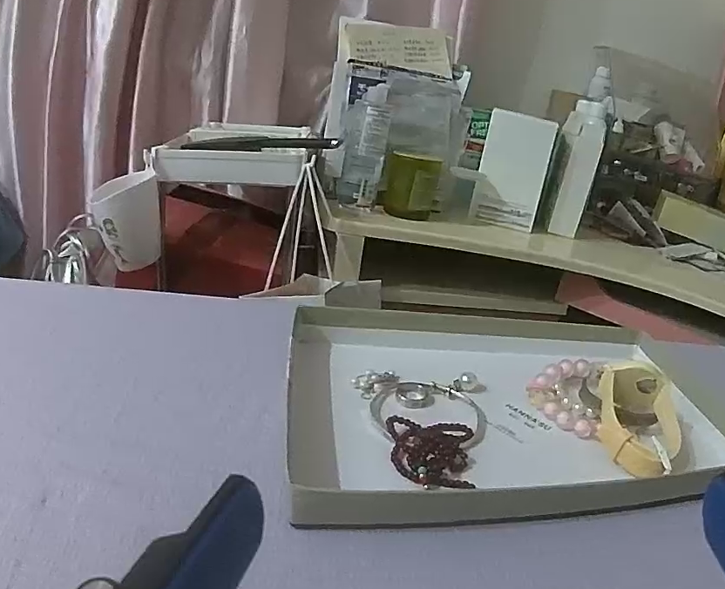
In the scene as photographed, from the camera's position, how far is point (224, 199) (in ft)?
2.86

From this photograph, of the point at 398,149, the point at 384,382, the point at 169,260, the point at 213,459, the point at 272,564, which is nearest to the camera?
the point at 272,564

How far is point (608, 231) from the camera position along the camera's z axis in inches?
36.64

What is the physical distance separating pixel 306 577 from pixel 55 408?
193 mm

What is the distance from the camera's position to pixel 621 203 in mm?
984

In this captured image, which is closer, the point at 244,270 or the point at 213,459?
the point at 213,459

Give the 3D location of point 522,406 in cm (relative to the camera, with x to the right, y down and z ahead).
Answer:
(10.7, 7.6, 34.5)

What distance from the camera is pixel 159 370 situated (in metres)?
0.34

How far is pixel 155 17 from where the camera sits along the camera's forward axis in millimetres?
874

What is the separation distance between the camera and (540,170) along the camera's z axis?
801mm

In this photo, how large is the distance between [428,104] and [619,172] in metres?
0.48

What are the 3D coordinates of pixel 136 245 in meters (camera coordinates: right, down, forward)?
(-0.290, -0.064, 0.636)

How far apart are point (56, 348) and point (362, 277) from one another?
19.39 inches

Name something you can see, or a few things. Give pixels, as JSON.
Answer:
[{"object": "tabletop", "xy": [8, 425]}]

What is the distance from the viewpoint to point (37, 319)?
38.3 cm

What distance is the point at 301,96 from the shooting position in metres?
1.01

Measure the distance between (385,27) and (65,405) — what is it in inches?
30.70

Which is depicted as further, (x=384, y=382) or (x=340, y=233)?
(x=340, y=233)
